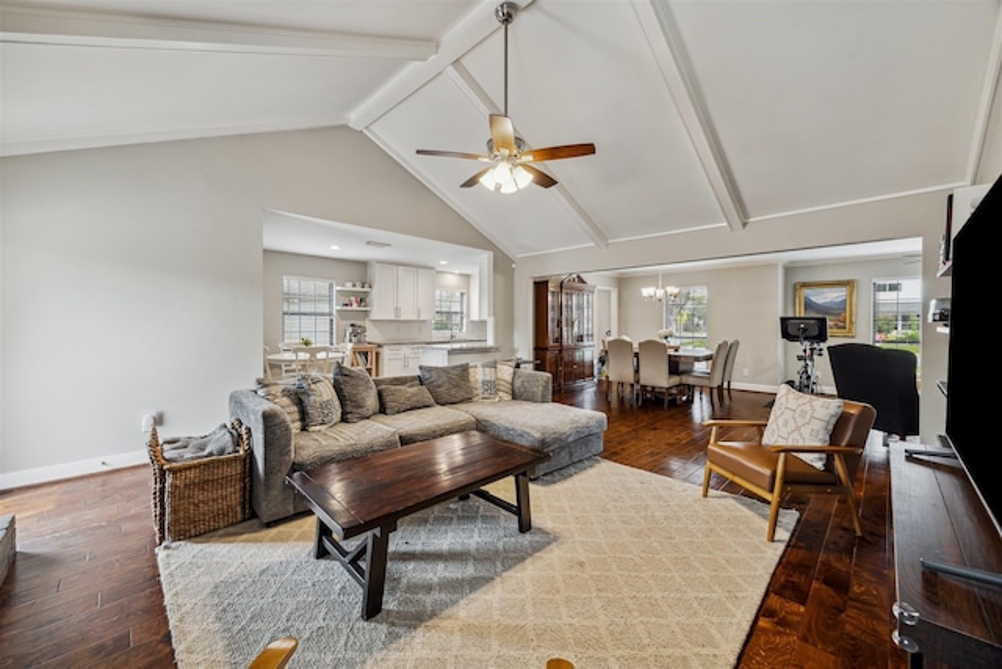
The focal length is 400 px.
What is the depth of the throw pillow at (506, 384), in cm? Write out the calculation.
Opposite edges: (507, 363), (507, 400)
Actual size ≈ 39.7 cm
Size in pixels = 400 − 363 = 37 px
Depth = focal length × actual size / size in pixels = 400 × 39.7 / 37 = 429.2 cm
